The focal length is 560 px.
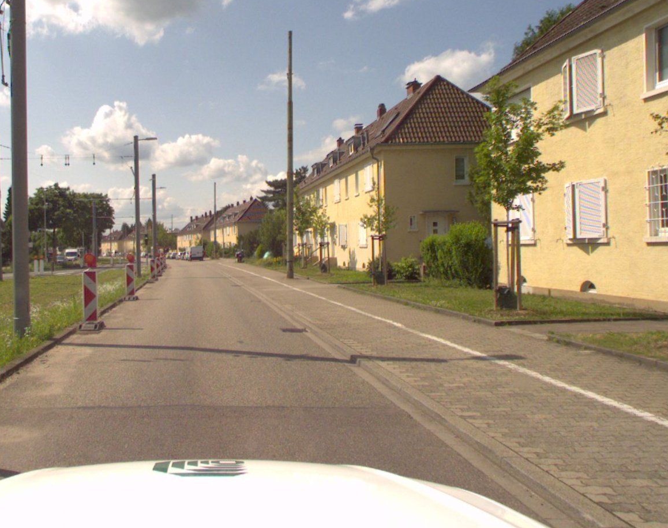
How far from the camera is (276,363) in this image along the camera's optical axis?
7.41m

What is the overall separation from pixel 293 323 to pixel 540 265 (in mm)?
8386

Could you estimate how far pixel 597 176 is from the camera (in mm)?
14816

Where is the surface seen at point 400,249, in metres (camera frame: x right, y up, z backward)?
(2.84, 0.72, -29.13)

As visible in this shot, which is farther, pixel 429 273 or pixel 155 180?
pixel 155 180

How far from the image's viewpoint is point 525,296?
50.7 ft

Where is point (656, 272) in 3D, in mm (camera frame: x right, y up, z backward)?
(6138, -144, -13305)

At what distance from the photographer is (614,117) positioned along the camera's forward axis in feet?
46.8

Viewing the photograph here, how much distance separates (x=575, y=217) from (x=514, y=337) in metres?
6.57

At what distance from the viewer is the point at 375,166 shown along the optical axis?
30089mm

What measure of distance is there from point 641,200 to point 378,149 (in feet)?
54.5

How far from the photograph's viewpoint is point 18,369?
648 cm

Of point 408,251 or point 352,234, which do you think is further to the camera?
point 352,234

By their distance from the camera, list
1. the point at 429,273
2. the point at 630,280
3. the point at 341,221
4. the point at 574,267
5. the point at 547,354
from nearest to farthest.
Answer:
the point at 547,354, the point at 630,280, the point at 574,267, the point at 429,273, the point at 341,221

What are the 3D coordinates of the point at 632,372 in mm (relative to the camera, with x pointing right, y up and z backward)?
(3057, -1148, -7147)

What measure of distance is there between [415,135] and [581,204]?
47.7 ft

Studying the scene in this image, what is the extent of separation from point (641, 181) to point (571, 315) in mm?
3766

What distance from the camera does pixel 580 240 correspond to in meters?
15.4

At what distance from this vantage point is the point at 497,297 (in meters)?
12.7

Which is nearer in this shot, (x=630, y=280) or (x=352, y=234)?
(x=630, y=280)

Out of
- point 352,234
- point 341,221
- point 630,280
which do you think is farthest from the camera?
point 341,221

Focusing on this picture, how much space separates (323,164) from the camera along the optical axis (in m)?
47.8

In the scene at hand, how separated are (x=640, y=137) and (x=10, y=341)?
13000 mm
